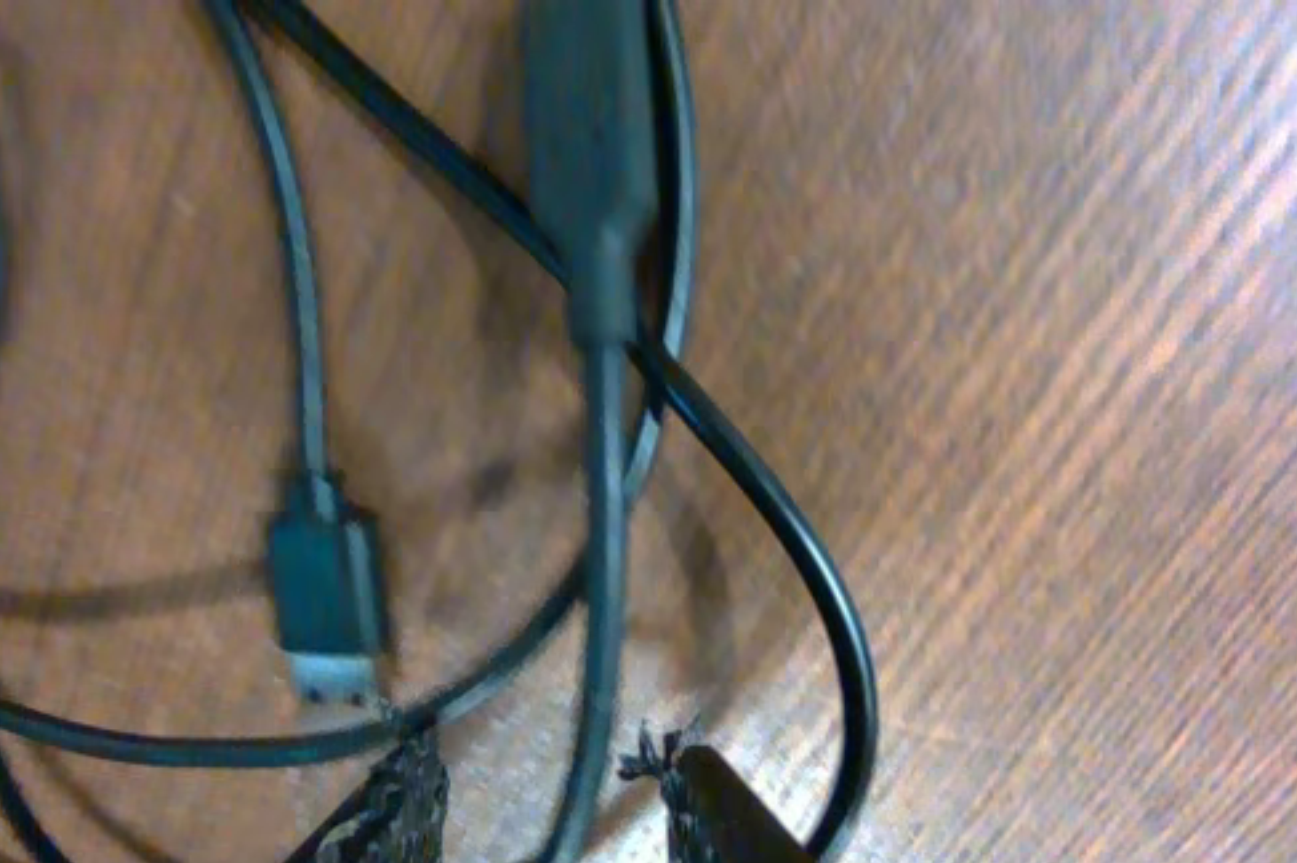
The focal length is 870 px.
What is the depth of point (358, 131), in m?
0.094
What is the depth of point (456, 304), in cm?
9.7
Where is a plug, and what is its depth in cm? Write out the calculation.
Pixel: (320, 536)
Edges: (317, 476), (338, 699)
Size in pixels = √((338 - 317)² + (699 - 476)²) = 224 px
Physical size ≈ 2.8 cm
Depth = focal length · physical size / size in pixels = 870 · 2.8 / 224 = 10.9 cm
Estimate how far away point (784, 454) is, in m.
0.095
